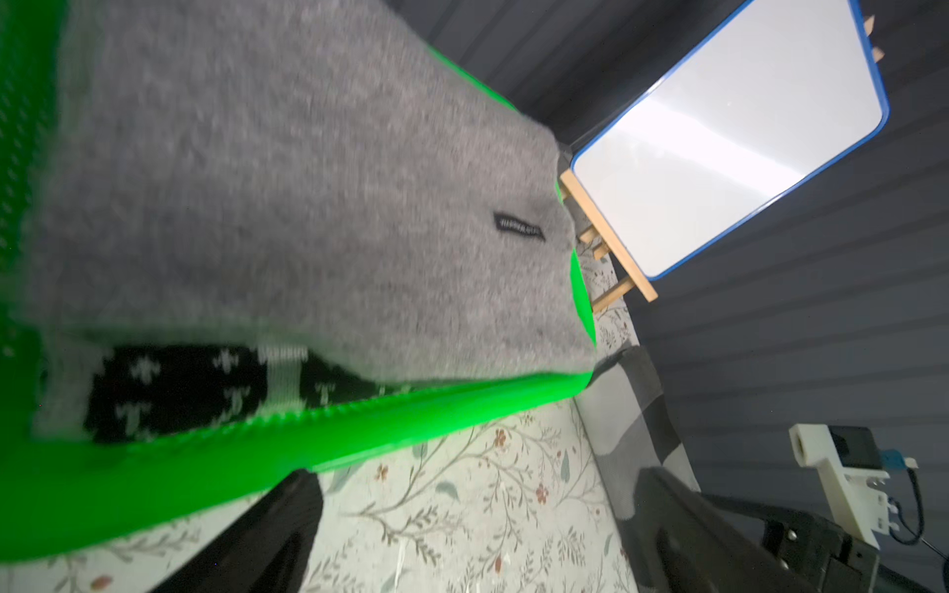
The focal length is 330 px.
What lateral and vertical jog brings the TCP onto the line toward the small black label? The offset is 2.8 cm to the right and 1.9 cm up.
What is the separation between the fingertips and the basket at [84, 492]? Something like 10.7 cm.
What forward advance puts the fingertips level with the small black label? It's 18.9 cm.
